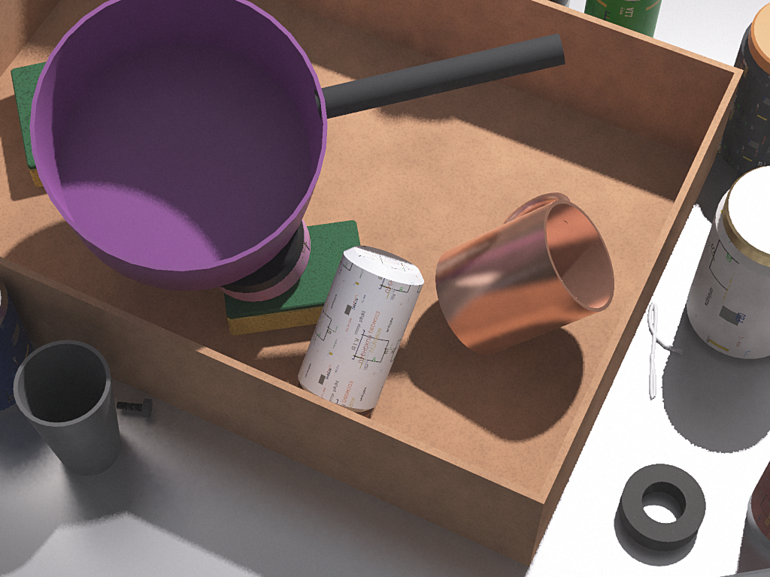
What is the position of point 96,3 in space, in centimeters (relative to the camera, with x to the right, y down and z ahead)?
(-26.2, -25.9, 133.1)

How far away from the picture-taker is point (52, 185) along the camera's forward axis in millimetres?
1022

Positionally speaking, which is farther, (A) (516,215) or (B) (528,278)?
(A) (516,215)

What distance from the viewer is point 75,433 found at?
101.9 centimetres

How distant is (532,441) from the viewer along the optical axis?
1.11 m

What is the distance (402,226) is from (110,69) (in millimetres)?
269

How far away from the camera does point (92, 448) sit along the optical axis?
41.52 inches

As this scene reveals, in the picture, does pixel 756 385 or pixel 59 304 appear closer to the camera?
pixel 59 304

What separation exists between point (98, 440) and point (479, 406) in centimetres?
28.8

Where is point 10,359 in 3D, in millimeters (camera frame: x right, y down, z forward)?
(-276, 52, 1081)

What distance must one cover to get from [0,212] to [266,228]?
0.847 feet

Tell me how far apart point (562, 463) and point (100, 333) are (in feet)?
1.15

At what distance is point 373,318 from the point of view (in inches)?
41.26

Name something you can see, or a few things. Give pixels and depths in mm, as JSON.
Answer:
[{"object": "jar", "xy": [360, 328], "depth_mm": 1050}, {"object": "cup", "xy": [68, 396], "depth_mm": 1086}]

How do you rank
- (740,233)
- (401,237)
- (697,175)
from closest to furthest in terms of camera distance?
1. (740,233)
2. (697,175)
3. (401,237)

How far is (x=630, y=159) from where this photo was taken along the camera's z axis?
48.83 inches

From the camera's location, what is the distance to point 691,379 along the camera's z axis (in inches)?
44.82

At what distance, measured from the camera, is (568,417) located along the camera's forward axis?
1119 millimetres
